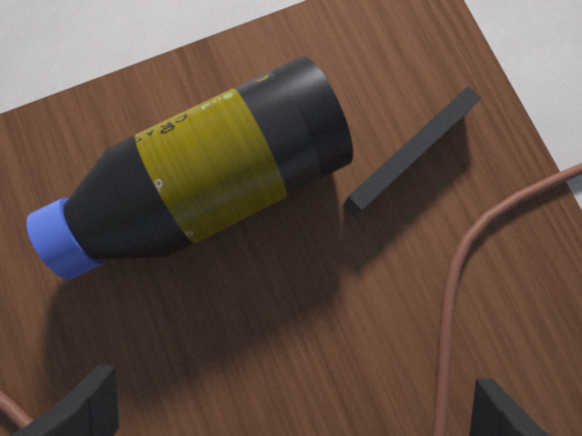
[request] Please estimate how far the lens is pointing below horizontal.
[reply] approximately 80 deg
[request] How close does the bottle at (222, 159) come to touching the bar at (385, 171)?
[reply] approximately 0.4 inches
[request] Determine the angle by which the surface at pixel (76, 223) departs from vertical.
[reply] approximately 64 deg
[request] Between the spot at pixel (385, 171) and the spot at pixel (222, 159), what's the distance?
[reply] approximately 2.8 inches
